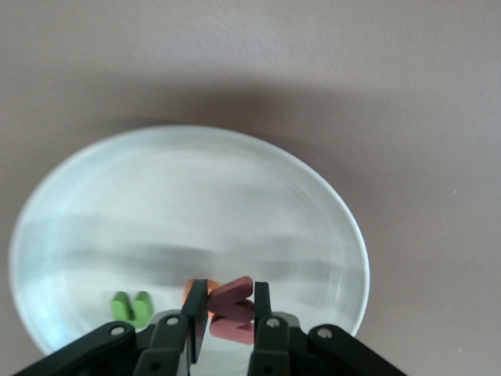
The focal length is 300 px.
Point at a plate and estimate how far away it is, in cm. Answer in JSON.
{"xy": [157, 207], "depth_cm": 17.4}
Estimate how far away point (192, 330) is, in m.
0.12
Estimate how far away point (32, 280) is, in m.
0.17
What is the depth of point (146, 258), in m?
0.19
